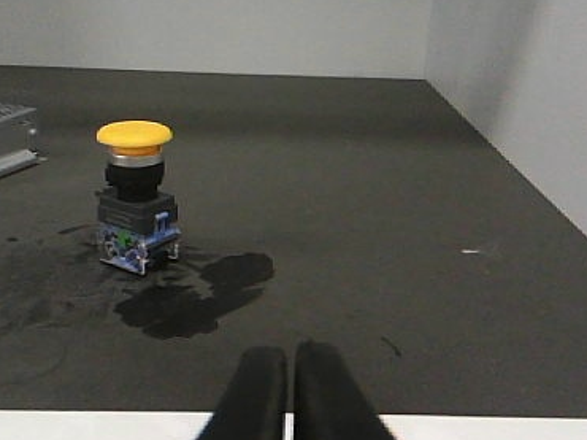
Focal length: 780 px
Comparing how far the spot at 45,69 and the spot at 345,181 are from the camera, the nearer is the spot at 345,181.
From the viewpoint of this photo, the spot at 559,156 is 0.549 m away.
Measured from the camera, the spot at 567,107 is 0.540 m away.
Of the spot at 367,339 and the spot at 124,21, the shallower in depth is the spot at 367,339.
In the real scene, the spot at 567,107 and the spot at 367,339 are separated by 0.266 m, point to point.
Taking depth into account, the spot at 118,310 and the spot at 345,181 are 0.251 m apart.
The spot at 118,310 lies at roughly 0.383 m from the camera.
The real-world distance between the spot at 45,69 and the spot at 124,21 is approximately 0.112 m.
